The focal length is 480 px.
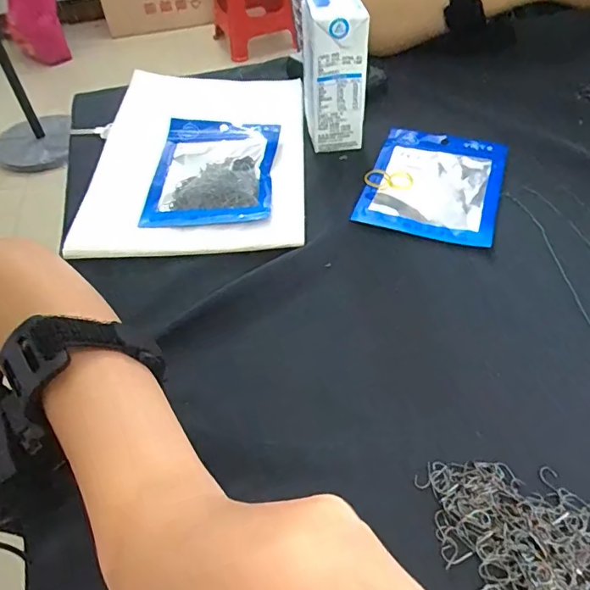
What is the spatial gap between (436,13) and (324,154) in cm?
20.3

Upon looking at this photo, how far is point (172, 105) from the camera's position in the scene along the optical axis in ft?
1.82

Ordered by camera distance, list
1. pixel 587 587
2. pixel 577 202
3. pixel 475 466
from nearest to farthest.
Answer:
pixel 587 587
pixel 475 466
pixel 577 202

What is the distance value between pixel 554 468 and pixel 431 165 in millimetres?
251

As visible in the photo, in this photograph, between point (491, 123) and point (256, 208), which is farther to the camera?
point (491, 123)

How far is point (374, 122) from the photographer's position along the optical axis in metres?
0.47

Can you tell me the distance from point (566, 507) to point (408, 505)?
0.233ft

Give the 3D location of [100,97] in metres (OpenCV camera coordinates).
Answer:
(-0.225, -0.227, 0.556)

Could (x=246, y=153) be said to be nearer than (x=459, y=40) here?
Yes

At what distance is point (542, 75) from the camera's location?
481mm

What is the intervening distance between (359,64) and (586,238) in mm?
206

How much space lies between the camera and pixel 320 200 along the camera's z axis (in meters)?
0.36

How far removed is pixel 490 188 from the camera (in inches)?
14.58

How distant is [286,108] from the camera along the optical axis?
1.901ft

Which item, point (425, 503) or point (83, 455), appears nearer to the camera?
point (83, 455)

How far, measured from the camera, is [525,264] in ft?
1.03

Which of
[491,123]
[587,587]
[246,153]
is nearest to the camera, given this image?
[587,587]

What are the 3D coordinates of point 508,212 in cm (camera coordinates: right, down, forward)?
(15.6, -6.0, 35.1)

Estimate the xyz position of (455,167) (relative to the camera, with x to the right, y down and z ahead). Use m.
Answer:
(0.130, -0.103, 0.389)

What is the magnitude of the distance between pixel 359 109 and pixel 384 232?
0.390 feet

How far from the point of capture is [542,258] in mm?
316

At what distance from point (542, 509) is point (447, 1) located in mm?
464

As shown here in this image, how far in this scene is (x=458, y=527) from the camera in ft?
0.71
